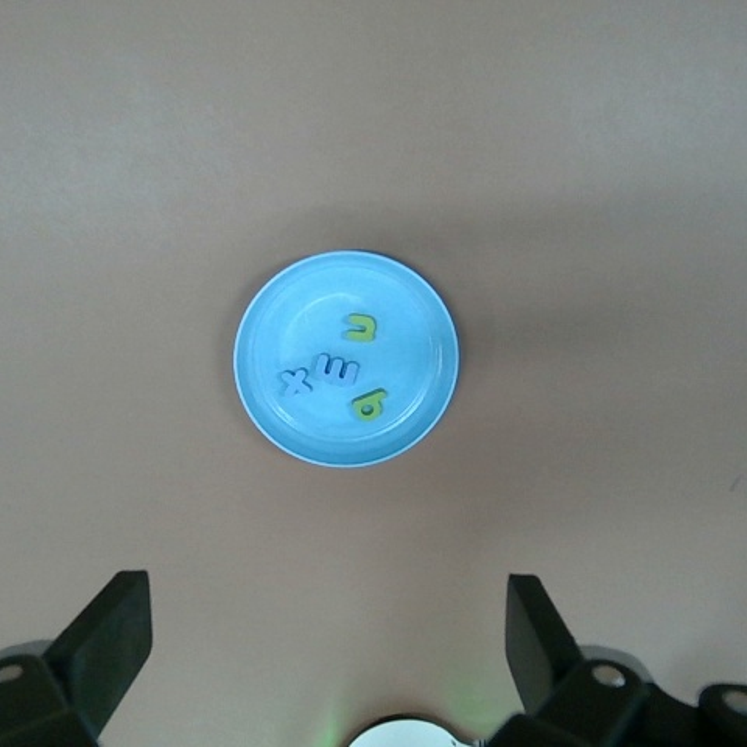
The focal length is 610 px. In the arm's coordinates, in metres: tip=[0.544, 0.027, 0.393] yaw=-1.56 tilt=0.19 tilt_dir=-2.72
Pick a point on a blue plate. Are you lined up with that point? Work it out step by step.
Blue plate: at (406, 304)
Spot straight below the gripper: (319, 334)
Offset right in the image ≈ 0.079 m
Offset up in the image ≈ 0.025 m
Image right, in the arm's axes = (cos(yaw), sin(yaw)) = (cos(-1.56), sin(-1.56)) = (0.011, -1.000)
Image up, in the arm's axes = (-sin(yaw), cos(yaw)) = (1.000, 0.011)
Move = offset right * image right + offset up * image up = 0.079 * (0.011, -1.000) + 0.025 * (1.000, 0.011) = (0.026, -0.079) m
New position = tip + move = (0.544, 0.027) + (0.026, -0.079) = (0.570, -0.052) m
Distance to move = sqrt(0.026^2 + (-0.079)^2) = 0.083 m
Lined up (within 0.02 m)? 0.083 >= 0.02, so no
